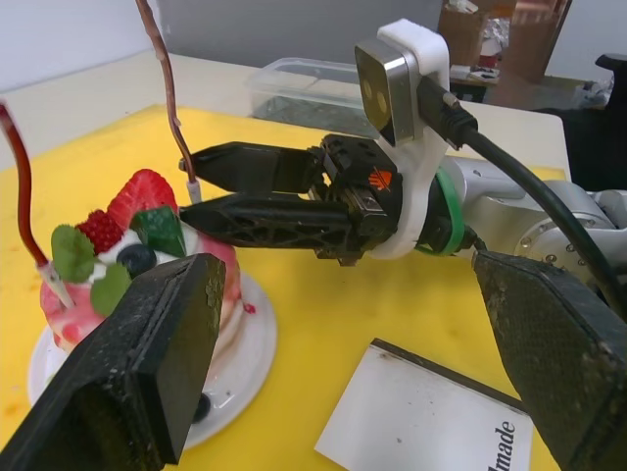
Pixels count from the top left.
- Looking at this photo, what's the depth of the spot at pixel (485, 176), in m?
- Looks like 0.210 m.
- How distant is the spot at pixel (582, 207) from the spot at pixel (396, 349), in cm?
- It's about 13.0 cm.
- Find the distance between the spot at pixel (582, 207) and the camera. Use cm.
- Depth: 21.2 cm.
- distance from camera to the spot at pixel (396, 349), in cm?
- 21.3 cm or so.
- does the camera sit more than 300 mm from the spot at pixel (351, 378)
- No.
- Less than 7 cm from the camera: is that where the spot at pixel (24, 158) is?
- No.
